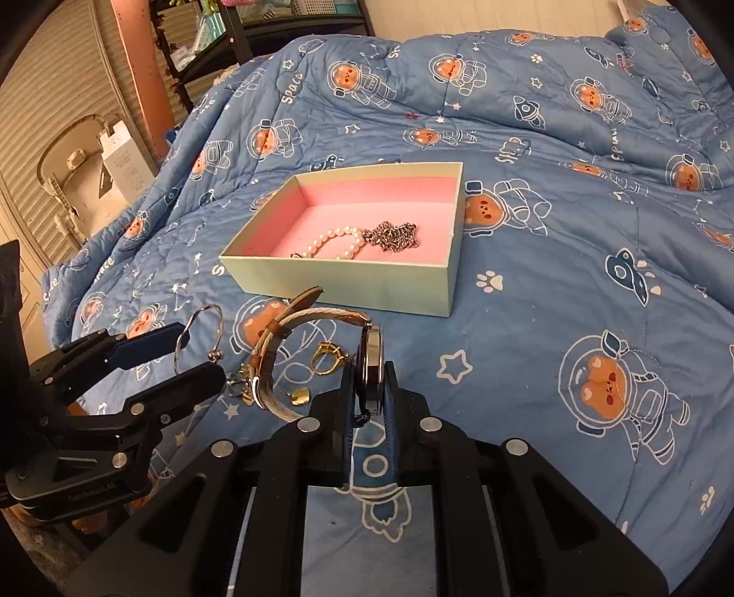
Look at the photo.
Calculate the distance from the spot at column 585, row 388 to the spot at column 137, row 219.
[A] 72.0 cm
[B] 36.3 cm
A
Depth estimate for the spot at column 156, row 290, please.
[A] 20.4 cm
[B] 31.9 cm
B
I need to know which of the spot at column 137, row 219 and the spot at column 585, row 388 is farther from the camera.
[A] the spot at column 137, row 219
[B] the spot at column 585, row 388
A
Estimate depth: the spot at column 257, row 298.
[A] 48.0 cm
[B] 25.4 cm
B
